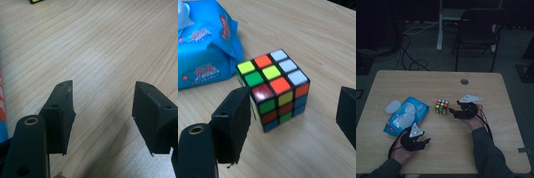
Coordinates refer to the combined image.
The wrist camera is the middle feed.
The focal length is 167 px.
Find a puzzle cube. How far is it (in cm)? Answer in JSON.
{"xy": [276, 86], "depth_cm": 15.2}
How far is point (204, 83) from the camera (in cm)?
22.1
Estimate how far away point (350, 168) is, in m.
0.16
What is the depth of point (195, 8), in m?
0.23
